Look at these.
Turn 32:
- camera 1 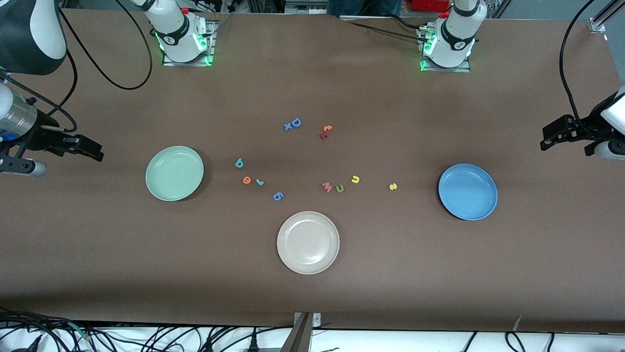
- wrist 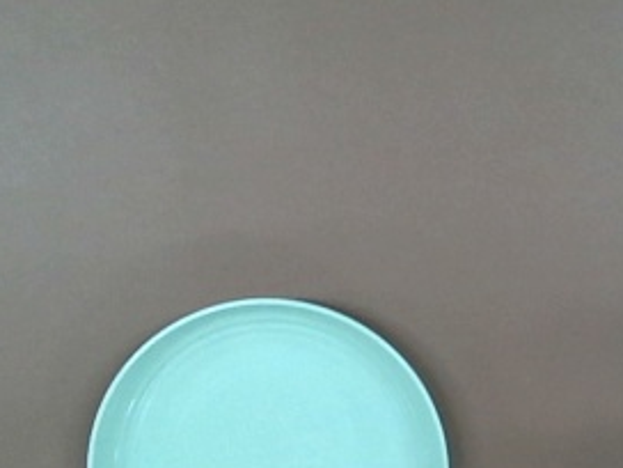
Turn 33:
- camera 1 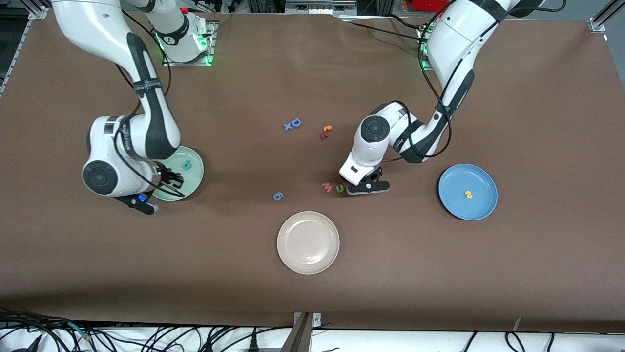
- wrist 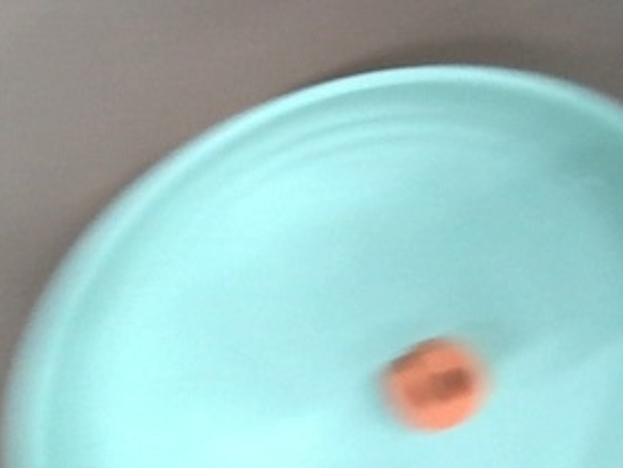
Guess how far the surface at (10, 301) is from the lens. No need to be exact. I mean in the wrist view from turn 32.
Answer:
513 millimeters
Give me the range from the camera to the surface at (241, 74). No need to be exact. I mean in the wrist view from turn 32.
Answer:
496 millimeters
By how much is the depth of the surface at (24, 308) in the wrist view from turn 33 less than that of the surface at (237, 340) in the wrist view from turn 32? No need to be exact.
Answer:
267 millimeters
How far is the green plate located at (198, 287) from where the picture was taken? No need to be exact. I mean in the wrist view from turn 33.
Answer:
223 millimeters
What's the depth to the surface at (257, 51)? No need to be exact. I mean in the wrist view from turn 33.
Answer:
214 millimeters
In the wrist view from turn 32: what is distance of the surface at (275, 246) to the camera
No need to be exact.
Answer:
499 millimeters
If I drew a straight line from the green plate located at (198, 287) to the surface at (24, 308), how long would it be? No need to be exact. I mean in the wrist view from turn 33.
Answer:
45 millimeters
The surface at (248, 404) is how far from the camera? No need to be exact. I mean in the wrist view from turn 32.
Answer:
499 millimeters
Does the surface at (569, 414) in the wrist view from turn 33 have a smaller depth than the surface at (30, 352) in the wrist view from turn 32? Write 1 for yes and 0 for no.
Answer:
1
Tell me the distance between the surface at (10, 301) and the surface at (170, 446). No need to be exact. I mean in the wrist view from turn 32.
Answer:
122 millimeters
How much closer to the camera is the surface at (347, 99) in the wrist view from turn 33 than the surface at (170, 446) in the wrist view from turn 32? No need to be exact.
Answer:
302 millimeters
